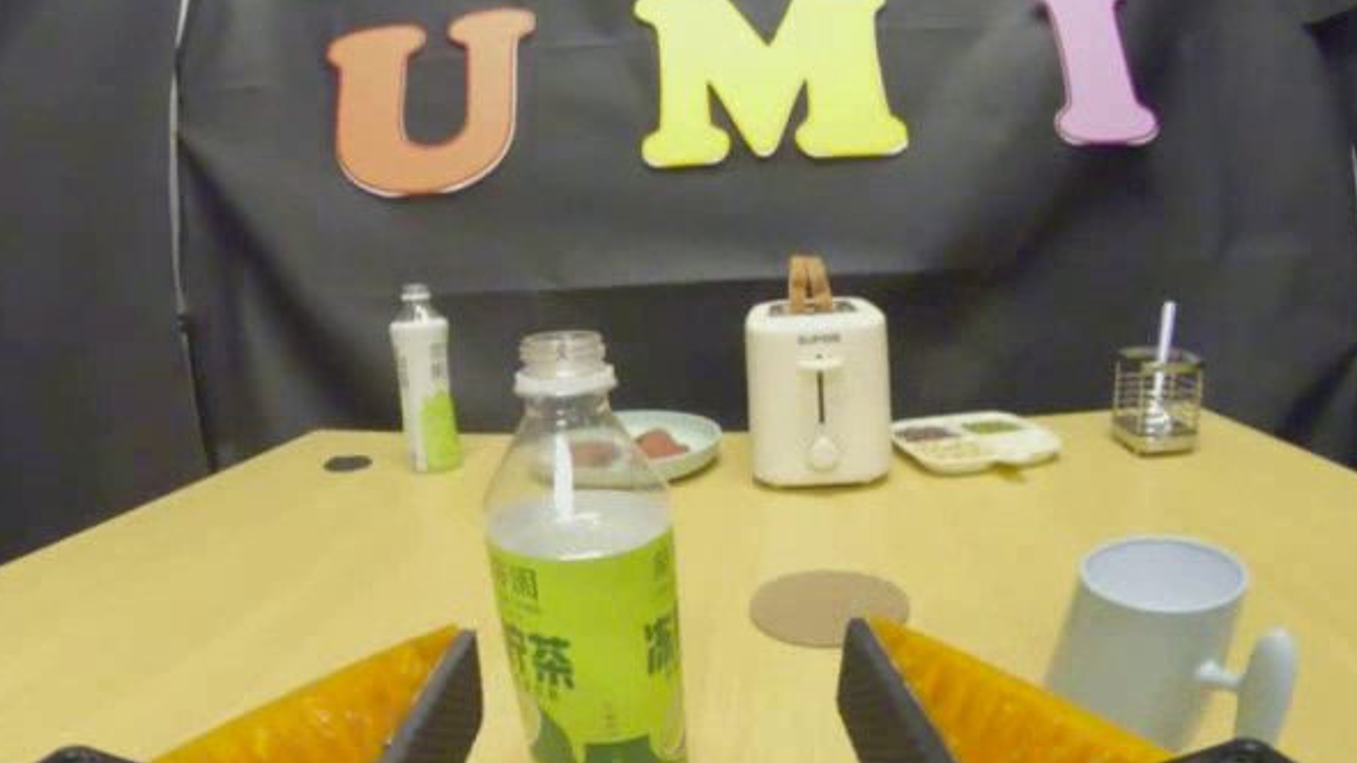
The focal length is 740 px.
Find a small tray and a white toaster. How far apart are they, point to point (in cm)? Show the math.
Small tray: at (971, 442), depth ≈ 66.3 cm
White toaster: at (817, 350), depth ≈ 61.0 cm
Offset across the image ≈ 19.5 cm
Depth offset = 66.3 − 61.0 = 5.3 cm
Total distance = √(offset across the image² + depth offset²) = √(19.5² + 5.3²) = 20.2 cm
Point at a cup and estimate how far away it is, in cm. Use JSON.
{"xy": [1144, 637], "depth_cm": 20.2}
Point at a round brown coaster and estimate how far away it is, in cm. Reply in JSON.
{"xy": [806, 603], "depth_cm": 40.2}
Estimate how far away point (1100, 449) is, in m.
0.63
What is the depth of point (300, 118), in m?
0.94
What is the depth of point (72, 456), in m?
0.72
